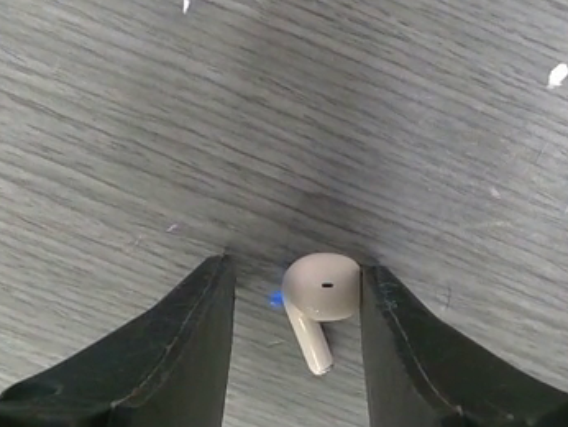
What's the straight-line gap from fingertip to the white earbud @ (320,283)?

roughly 1.0 cm

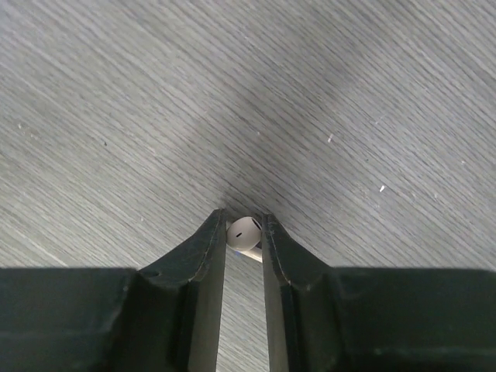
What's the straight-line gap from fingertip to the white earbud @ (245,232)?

roughly 0.7 cm

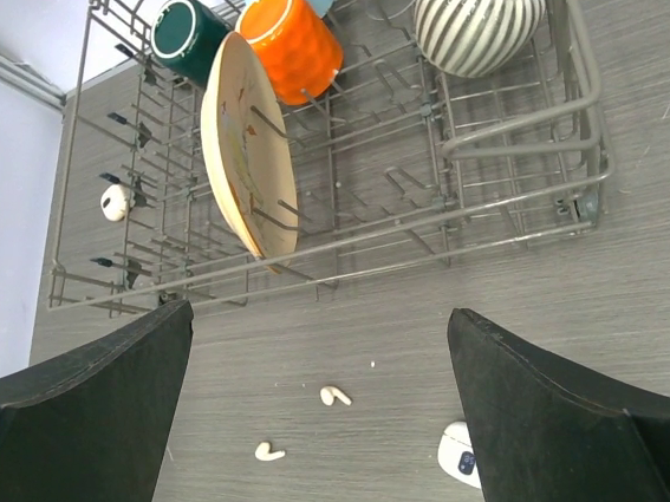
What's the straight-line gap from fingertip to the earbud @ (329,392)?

roughly 32.2 cm

